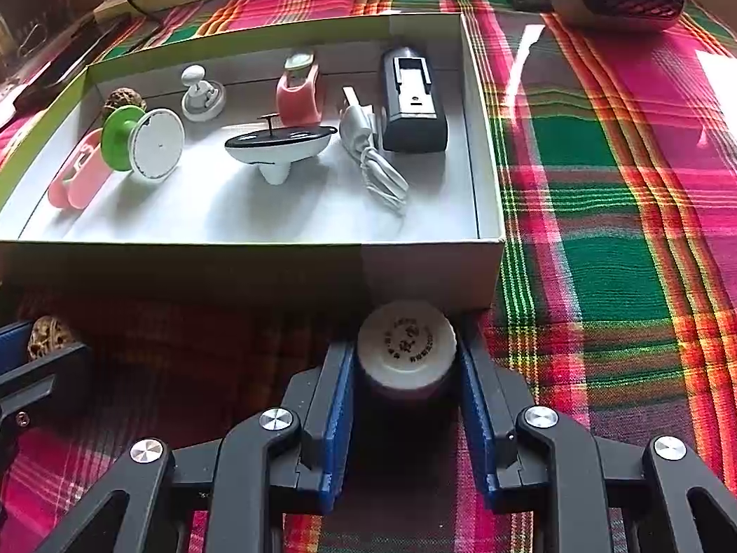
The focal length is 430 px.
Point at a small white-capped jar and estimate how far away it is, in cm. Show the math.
Position in the image: (405, 347)
Edges: (356, 347), (455, 352)
Span in the image = sqrt((455 - 356)^2 + (352 - 347)^2) = 99 px
True span ≈ 2.6 cm
Depth = focal length * true span / span in the image = 430 * 2.6 / 99 = 11.3 cm
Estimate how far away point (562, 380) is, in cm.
12.0
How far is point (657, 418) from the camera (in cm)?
10.7
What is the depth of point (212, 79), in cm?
22.9
